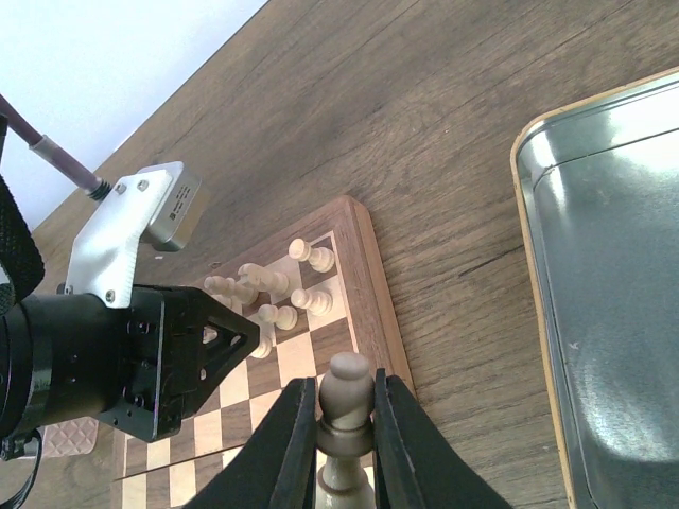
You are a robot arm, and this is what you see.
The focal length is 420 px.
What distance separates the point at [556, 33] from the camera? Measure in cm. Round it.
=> 26
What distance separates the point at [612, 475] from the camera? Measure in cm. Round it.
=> 18
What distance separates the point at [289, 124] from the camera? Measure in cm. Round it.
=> 39
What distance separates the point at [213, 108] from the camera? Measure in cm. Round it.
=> 48
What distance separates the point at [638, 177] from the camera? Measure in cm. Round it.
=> 21
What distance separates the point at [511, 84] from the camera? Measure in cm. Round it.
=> 27
